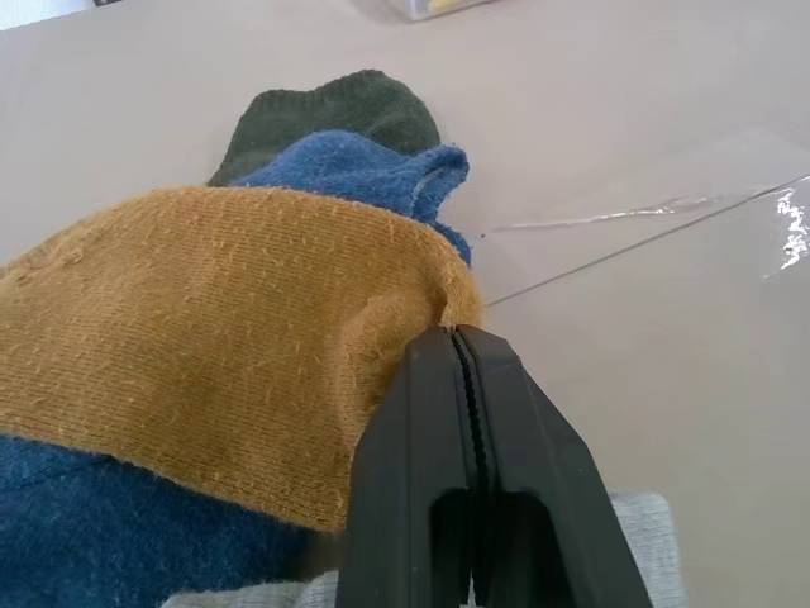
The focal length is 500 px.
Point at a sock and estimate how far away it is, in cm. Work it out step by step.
Pixel: (363, 101)
Edge pixels: (232, 138), (424, 106)
Apparent span = √((424 - 232)² + (138 - 106)²) = 195 px
True span ≈ 9.2 cm
Distance from the camera = focal length · true span / apparent span = 500 · 9.2 / 195 = 23.6 cm
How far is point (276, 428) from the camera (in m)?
0.097
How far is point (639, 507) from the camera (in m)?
0.074
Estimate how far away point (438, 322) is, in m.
0.103
